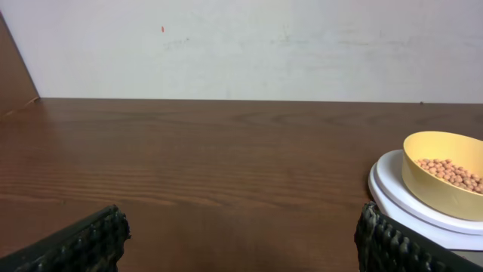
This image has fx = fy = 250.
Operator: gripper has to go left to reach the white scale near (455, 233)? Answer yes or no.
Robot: No.
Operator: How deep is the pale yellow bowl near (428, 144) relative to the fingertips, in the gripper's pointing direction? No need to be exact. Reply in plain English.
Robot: About 21 centimeters.
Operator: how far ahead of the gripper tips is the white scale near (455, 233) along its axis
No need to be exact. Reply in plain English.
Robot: Roughly 11 centimeters.
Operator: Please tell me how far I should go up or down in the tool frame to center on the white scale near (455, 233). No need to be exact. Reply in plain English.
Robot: That's 13 centimeters down, gripper frame.
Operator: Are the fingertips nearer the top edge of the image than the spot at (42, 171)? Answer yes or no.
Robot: No.
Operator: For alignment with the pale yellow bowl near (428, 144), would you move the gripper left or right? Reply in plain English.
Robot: Right for the pale yellow bowl near (428, 144).
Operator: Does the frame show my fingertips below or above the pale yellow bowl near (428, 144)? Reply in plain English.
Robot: In the frame, the fingertips are below the pale yellow bowl near (428, 144).
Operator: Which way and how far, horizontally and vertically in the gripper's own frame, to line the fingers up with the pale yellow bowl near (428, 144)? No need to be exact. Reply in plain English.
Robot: You'd move 24 centimeters right and 8 centimeters down.
